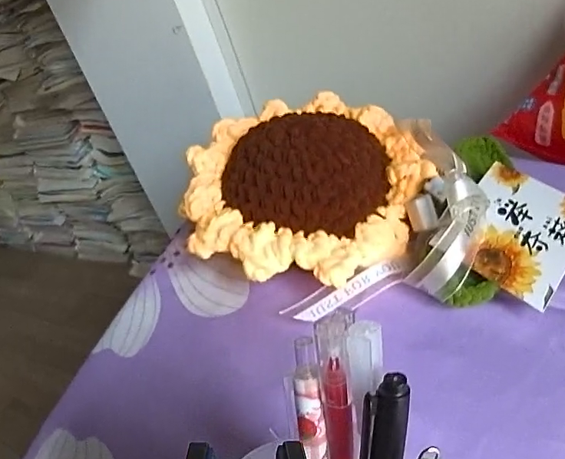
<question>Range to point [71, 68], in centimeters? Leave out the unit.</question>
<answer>81.7</answer>
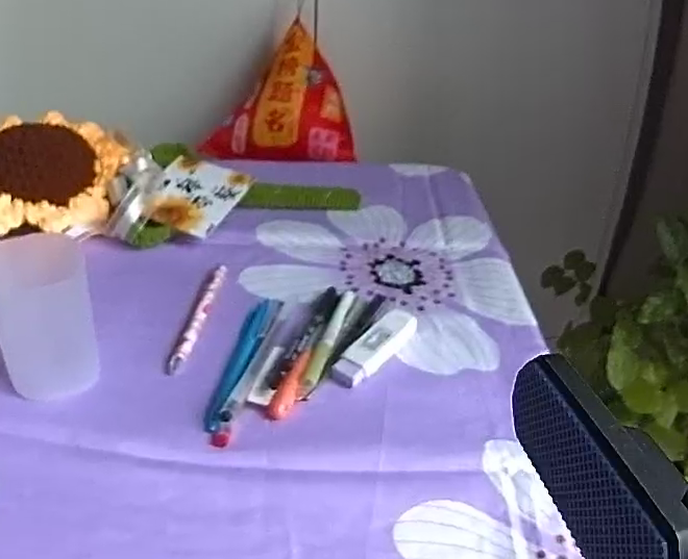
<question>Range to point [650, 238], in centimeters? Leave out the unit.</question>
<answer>102.7</answer>
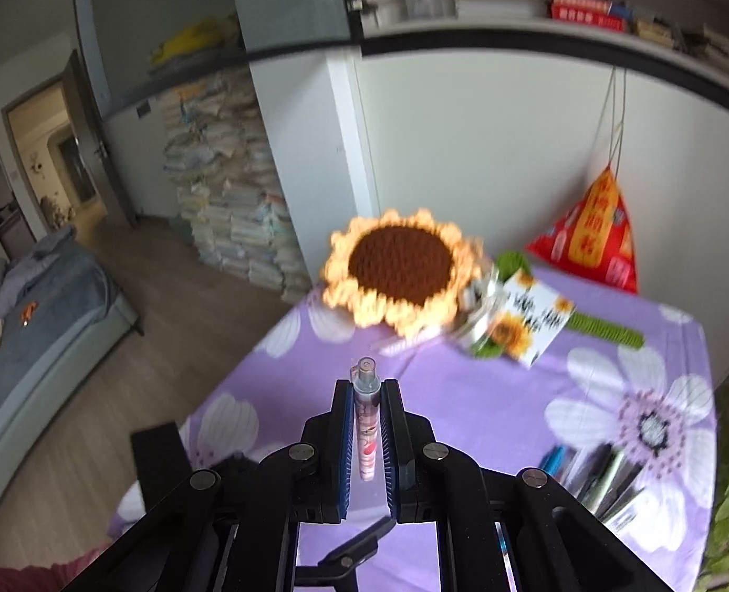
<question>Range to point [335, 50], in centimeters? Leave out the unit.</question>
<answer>50.4</answer>
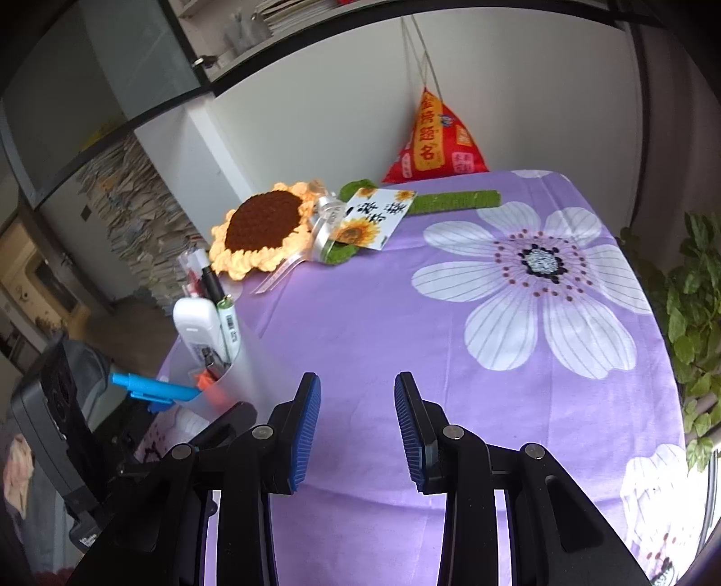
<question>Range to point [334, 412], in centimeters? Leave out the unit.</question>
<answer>20.5</answer>
